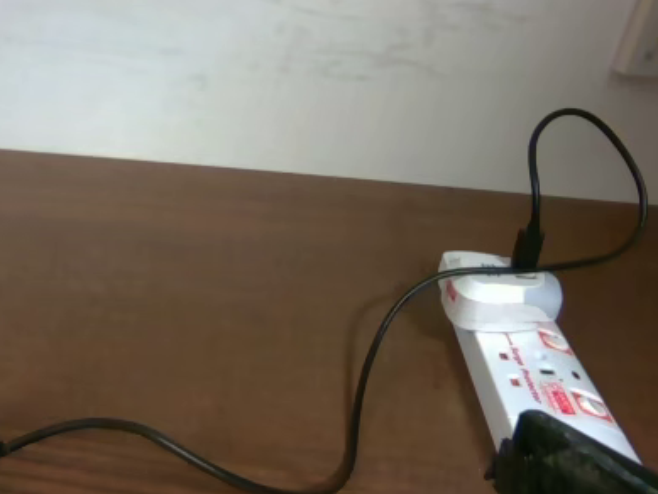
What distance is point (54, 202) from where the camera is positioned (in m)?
0.50

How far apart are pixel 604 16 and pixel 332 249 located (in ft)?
1.20

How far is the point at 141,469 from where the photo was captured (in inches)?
10.71

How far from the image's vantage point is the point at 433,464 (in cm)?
30.8

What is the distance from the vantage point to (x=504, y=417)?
316 millimetres

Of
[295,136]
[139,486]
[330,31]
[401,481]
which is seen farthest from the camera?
[295,136]

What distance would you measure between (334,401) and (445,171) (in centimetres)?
37.9

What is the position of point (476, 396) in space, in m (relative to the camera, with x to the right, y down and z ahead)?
(0.089, 0.093, 0.359)

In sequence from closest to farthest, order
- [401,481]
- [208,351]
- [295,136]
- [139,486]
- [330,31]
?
1. [139,486]
2. [401,481]
3. [208,351]
4. [330,31]
5. [295,136]

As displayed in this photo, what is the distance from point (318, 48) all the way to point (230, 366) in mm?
360

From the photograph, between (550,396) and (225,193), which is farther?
(225,193)

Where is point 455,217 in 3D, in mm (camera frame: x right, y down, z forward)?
(126, -31, 582)

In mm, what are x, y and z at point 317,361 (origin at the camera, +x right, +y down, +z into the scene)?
(-9, 75, 364)

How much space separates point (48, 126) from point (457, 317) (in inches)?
19.06

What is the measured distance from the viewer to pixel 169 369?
33.5 centimetres

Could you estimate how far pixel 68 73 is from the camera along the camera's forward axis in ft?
1.81

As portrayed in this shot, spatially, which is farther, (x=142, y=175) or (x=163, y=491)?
(x=142, y=175)

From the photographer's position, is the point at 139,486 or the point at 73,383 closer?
the point at 139,486

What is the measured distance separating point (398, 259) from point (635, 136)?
13.24 inches

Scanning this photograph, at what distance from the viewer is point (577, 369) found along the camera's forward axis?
14.08 inches

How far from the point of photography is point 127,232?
467 mm

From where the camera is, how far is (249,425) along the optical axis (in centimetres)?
30.9

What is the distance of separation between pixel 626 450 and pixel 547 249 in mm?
267
